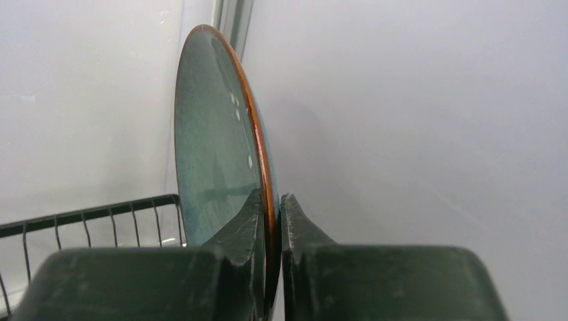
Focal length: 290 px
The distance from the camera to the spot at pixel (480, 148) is 15.8 cm.
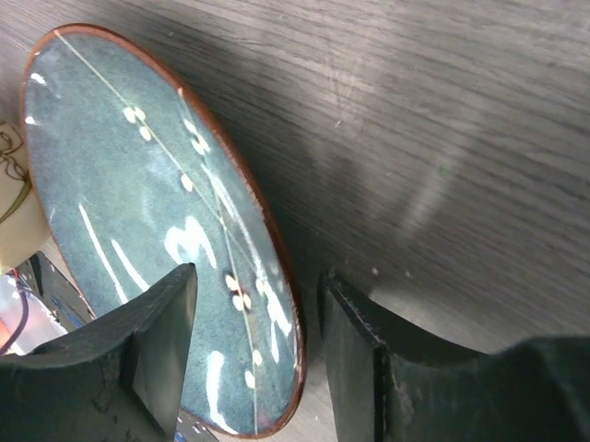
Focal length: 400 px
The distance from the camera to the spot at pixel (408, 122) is 11.1 cm.
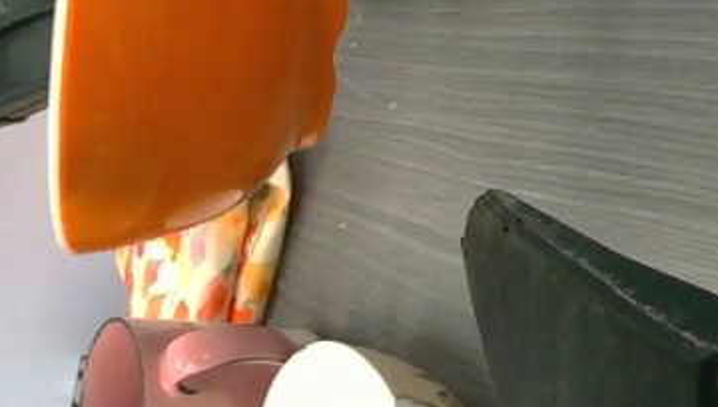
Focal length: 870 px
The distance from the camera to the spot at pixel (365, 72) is 47.6 cm.
